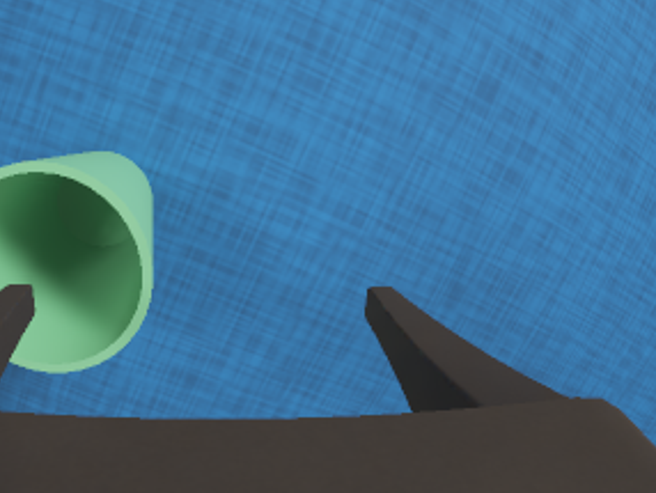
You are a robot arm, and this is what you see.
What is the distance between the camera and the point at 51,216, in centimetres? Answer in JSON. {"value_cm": 22.6}
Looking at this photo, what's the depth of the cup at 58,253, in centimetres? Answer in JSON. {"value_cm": 21.9}
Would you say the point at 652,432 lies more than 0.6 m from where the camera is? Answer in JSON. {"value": false}
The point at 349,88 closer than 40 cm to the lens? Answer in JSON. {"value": true}
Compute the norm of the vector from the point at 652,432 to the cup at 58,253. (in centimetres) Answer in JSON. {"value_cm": 40.7}
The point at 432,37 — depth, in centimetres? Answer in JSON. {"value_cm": 25.0}
